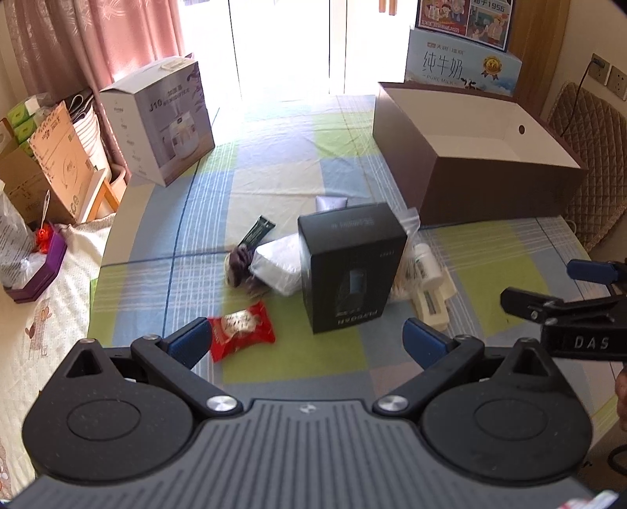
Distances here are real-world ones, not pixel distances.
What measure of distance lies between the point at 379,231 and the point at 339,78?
170.5 centimetres

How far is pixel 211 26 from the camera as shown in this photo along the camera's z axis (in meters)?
1.150

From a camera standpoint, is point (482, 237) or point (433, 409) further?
point (482, 237)

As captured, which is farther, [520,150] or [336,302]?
[520,150]

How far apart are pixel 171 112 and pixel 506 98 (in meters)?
0.657

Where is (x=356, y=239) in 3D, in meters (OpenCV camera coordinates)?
(0.036, -0.007, 0.217)

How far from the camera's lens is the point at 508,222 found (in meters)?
0.398

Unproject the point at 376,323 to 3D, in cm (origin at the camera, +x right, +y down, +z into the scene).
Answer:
(7.5, 8.1, 30.8)

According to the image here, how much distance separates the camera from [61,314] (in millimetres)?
592

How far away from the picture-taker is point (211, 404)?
6.0 cm

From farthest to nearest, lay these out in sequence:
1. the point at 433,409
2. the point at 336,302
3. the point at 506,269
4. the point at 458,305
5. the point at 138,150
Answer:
1. the point at 138,150
2. the point at 506,269
3. the point at 458,305
4. the point at 336,302
5. the point at 433,409

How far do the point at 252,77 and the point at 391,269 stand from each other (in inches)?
65.71

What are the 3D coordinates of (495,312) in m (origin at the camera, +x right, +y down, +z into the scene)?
(0.234, 0.079, 0.305)

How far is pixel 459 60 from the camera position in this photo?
488 millimetres

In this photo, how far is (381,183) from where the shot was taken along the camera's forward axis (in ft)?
1.471

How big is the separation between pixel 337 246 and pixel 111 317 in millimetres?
305

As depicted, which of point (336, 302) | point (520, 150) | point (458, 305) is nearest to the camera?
point (336, 302)

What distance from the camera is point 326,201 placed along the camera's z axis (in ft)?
1.362

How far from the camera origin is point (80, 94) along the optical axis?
3.140ft

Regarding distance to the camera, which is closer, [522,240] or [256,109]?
[522,240]

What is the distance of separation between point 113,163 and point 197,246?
150.7 cm

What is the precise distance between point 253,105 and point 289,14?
1110 millimetres

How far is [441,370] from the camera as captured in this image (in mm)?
73
